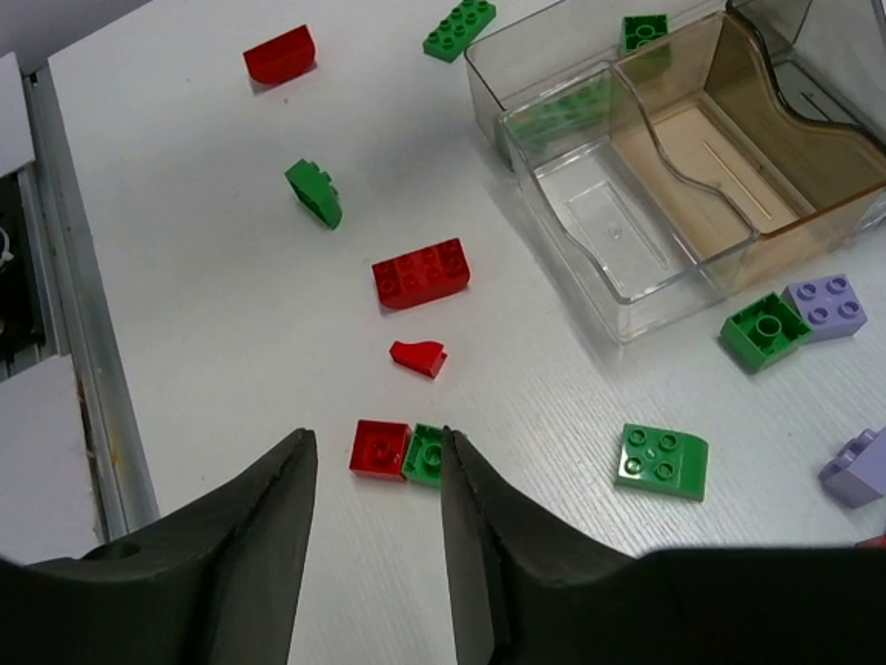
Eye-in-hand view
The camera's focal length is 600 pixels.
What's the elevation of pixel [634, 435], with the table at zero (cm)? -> Around 1.8 centimeters.
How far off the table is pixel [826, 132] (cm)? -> Around 5.7 centimeters.
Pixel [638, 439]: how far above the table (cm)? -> Around 1.9 centimeters.
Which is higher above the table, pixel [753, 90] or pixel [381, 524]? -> Pixel [753, 90].
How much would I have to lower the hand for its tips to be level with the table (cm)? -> Around 22.0 centimeters.
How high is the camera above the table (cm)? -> Around 35.8 centimeters.
